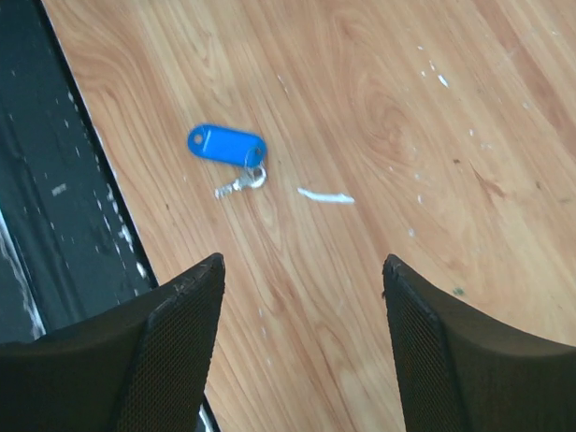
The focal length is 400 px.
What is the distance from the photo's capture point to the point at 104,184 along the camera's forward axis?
0.25 metres

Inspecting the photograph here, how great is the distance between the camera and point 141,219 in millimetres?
246

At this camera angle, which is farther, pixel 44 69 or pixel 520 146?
pixel 44 69

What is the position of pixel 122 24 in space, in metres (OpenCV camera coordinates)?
(-0.107, -0.125, 0.268)

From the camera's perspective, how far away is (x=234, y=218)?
0.24 m

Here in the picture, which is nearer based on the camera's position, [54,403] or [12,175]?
[54,403]

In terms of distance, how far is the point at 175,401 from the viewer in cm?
10.2

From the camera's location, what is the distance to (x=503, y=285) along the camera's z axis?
225 mm

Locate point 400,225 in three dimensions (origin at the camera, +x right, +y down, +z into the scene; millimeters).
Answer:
(67, 6, 235)

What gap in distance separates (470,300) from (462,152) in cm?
8.9

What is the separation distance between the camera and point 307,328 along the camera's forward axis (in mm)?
229

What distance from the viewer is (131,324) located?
0.283 feet

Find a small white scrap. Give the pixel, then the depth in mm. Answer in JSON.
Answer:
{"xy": [326, 197], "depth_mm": 241}

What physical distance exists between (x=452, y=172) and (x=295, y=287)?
0.12m

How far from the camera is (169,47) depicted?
264mm

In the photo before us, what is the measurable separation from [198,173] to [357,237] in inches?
4.07

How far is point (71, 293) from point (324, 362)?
15.1 centimetres

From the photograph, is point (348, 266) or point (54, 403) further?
point (348, 266)
